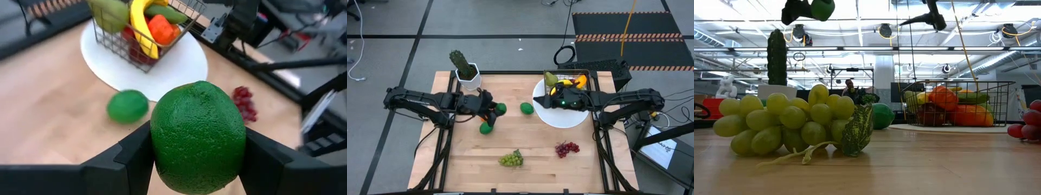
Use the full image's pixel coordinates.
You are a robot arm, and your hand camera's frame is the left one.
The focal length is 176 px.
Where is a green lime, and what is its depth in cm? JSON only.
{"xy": [198, 135], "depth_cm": 7.7}
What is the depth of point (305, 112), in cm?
60.9
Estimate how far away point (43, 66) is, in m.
0.377
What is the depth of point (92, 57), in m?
0.431
